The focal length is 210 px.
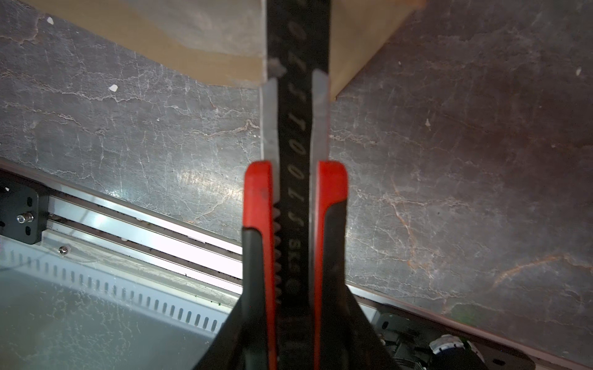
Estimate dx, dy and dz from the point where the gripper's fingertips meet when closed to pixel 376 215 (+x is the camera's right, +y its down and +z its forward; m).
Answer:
(0.094, -0.014, 0.137)

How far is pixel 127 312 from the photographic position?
0.883ft

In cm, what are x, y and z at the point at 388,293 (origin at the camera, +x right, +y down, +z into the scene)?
(11.7, 13.0, 25.4)

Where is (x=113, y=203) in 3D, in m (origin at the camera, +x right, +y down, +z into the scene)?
(-0.209, 0.026, 0.243)

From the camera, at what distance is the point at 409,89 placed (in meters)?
0.205

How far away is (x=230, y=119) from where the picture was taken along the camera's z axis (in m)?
0.218

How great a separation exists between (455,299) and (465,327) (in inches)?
2.05

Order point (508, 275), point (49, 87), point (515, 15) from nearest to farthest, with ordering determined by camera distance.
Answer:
point (515, 15) < point (49, 87) < point (508, 275)

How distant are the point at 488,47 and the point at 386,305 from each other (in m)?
0.280

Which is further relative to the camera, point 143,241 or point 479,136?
point 143,241

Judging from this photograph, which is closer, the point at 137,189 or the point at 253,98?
the point at 253,98

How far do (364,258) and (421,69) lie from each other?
0.195m

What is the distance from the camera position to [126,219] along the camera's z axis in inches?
9.78

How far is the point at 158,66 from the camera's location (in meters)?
0.210

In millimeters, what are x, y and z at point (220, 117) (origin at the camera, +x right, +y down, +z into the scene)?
(-76, -61, 218)

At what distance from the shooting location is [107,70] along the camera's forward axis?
0.699 ft

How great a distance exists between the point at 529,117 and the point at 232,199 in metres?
0.312

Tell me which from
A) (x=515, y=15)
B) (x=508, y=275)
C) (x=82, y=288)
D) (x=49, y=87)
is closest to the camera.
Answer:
(x=515, y=15)

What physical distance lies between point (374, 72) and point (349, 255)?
185 mm

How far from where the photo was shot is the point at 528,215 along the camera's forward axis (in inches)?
8.84

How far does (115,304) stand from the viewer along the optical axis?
0.878ft

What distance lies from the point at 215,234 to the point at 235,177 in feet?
0.231

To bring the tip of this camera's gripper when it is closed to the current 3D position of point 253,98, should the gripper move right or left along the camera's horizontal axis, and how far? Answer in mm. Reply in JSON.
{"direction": "left", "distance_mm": 39}

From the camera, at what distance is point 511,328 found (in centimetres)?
25.3

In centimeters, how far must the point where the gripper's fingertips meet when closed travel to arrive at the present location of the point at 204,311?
22.9

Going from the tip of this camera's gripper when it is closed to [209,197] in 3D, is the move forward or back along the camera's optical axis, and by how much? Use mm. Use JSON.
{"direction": "forward", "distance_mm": 142}

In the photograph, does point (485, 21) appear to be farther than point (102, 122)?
No
